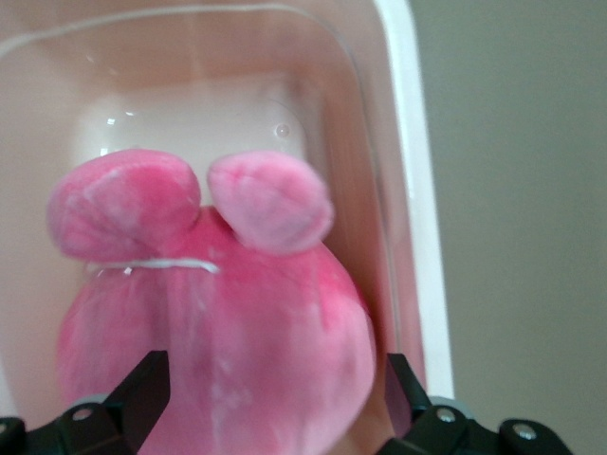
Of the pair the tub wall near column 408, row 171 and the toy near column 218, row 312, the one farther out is the toy.
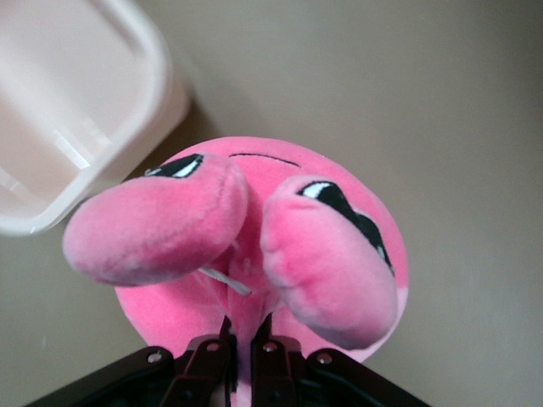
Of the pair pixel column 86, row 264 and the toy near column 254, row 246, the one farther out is the toy near column 254, row 246.
